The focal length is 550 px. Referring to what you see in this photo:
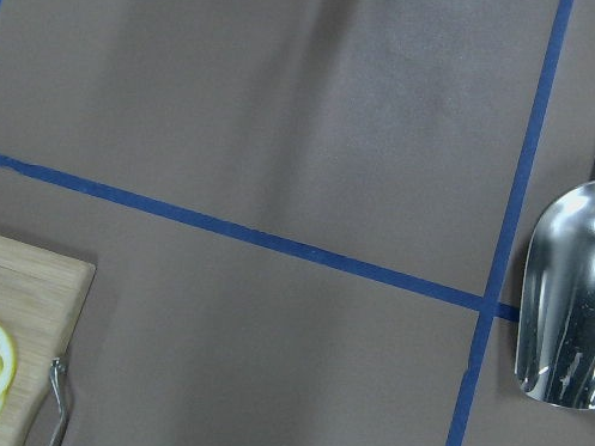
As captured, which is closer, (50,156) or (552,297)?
(552,297)

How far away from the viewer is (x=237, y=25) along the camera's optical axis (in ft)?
1.33

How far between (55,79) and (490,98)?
312mm

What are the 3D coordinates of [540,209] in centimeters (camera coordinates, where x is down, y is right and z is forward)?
(-0.9, 16.8, 37.4)

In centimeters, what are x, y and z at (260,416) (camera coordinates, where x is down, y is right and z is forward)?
(12.6, -2.4, 36.2)

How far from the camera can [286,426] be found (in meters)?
0.36

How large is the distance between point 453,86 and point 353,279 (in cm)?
15.6

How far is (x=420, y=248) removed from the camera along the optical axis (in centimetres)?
37.3

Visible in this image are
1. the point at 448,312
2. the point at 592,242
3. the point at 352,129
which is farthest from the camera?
the point at 352,129

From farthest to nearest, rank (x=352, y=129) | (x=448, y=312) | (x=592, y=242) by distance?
(x=352, y=129), (x=448, y=312), (x=592, y=242)

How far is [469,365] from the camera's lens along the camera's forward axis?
1.178 ft

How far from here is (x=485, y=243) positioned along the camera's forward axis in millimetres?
372

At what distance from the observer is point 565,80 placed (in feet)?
1.27

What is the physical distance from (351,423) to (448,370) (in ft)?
0.24

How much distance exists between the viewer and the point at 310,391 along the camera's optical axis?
36.2cm

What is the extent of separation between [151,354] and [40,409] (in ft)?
0.25

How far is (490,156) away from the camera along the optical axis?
38.1 cm

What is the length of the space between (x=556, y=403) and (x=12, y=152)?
400 millimetres

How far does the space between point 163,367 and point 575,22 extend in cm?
38.0

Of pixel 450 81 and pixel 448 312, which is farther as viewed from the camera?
pixel 450 81

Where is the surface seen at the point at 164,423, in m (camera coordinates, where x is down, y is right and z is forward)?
(0.130, -0.086, 0.364)

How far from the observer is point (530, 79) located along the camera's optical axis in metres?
0.39

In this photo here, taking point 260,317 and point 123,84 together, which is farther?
point 123,84
